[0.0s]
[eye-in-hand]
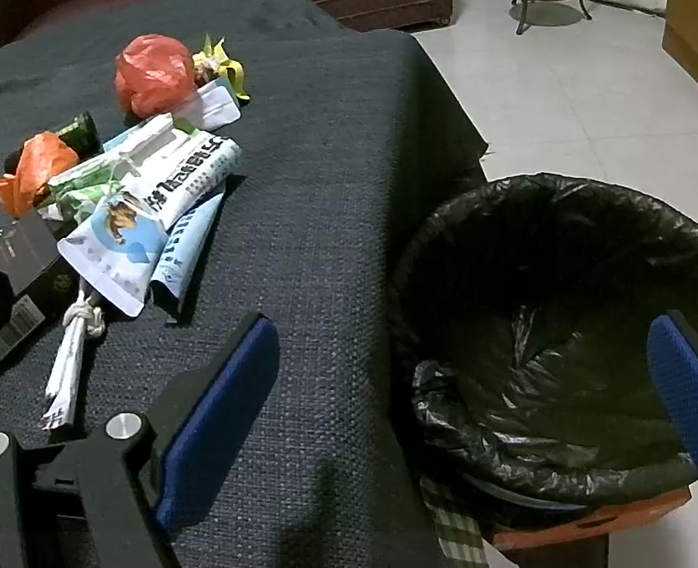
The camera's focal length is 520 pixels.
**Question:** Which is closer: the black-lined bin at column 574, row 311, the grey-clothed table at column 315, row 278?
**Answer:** The grey-clothed table

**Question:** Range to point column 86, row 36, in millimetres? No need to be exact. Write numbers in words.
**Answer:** Four hundred ninety-nine millimetres

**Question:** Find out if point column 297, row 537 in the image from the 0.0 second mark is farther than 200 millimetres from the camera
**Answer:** No

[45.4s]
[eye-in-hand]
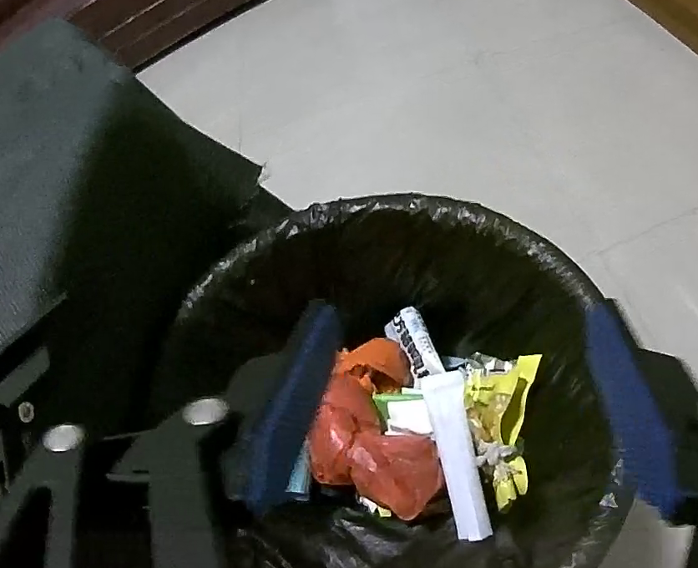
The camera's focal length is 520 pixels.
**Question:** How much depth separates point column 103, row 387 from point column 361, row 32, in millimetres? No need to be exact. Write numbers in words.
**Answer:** One thousand thirty-three millimetres

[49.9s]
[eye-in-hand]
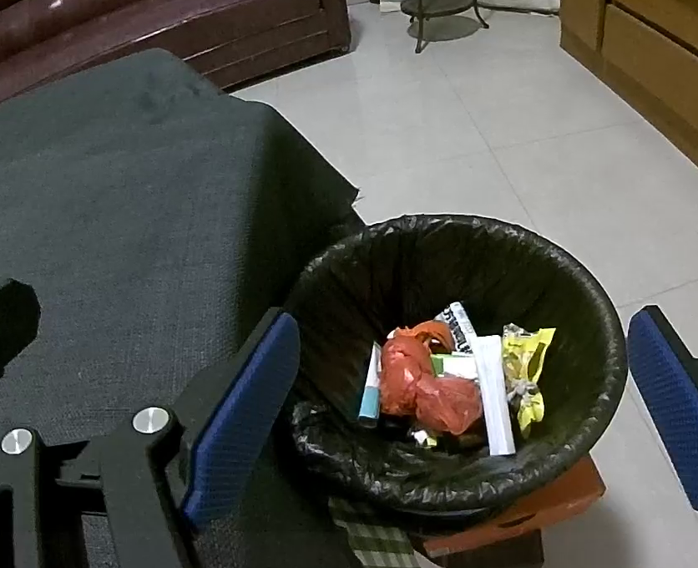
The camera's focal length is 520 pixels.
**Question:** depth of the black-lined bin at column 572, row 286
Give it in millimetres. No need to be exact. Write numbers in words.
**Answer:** Three hundred thirty-eight millimetres

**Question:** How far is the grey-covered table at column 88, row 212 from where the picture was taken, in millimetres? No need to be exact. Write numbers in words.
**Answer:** Three hundred twenty-two millimetres

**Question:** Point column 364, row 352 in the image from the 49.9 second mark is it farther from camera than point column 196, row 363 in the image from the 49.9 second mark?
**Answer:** Yes

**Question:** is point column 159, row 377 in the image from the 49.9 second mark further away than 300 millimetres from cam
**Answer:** No

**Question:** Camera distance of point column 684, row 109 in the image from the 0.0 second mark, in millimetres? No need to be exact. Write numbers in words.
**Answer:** One thousand one hundred five millimetres

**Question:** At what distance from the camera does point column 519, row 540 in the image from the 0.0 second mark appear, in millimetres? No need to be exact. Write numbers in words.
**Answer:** Three hundred seventy-seven millimetres

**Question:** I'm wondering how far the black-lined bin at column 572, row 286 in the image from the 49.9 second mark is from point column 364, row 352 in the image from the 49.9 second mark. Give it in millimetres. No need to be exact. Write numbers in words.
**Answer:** One hundred sixty-six millimetres

